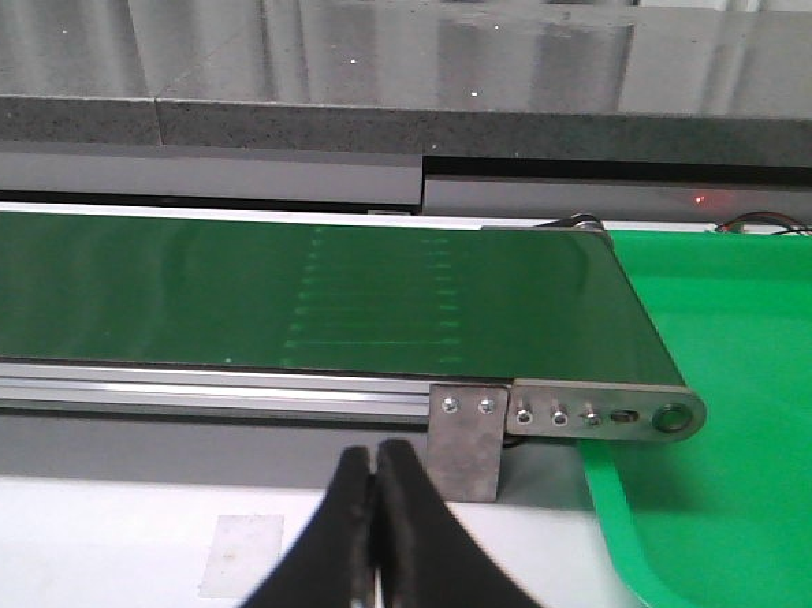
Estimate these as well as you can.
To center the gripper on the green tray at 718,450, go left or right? right
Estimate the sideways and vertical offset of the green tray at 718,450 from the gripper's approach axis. 17.5 centimeters to the right and 11.9 centimeters down
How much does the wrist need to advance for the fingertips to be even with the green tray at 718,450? 20.7 centimeters
